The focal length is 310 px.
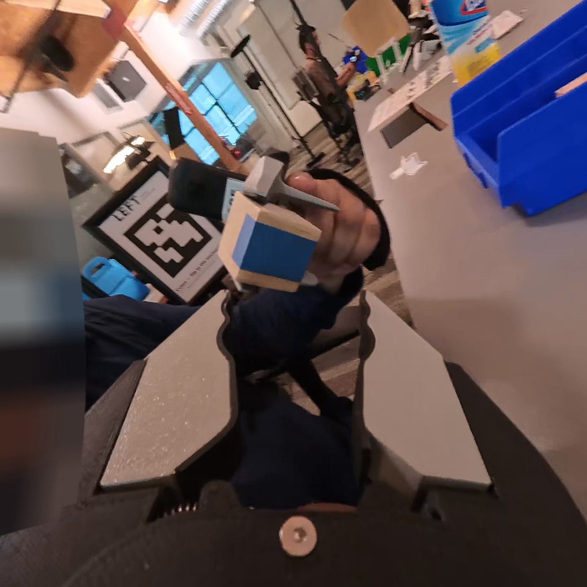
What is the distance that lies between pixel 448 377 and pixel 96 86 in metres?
6.787

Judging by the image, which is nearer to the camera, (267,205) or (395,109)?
(267,205)

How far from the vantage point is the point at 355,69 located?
320.9 centimetres

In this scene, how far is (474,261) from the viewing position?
0.337 m

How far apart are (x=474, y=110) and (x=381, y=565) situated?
548 millimetres

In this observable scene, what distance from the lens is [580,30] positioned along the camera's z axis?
0.386 m

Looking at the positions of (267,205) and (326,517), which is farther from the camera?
(267,205)

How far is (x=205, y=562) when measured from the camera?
0.043 meters

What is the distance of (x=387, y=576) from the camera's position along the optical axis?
4.1cm

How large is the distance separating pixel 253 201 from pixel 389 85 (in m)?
1.608

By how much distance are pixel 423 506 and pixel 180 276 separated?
0.834 metres

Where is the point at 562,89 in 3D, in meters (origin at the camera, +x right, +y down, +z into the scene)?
(0.322, -0.241, 0.395)

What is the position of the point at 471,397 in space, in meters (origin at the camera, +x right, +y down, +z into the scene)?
(0.046, 0.027, 0.078)

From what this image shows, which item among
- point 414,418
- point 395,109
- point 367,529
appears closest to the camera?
point 367,529

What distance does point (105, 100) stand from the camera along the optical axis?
5.220 meters

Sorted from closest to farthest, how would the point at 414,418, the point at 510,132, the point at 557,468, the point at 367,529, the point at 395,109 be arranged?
the point at 367,529, the point at 414,418, the point at 557,468, the point at 510,132, the point at 395,109

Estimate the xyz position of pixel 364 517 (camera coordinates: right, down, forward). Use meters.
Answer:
(0.012, 0.038, 0.049)

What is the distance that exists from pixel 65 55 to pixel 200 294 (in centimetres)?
555.8

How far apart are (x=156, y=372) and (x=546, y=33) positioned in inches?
22.08

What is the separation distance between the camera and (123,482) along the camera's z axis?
0.189 feet

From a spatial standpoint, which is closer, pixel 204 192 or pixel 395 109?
pixel 204 192

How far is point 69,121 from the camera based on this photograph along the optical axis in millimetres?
4524

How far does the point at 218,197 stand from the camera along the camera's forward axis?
29.8 cm
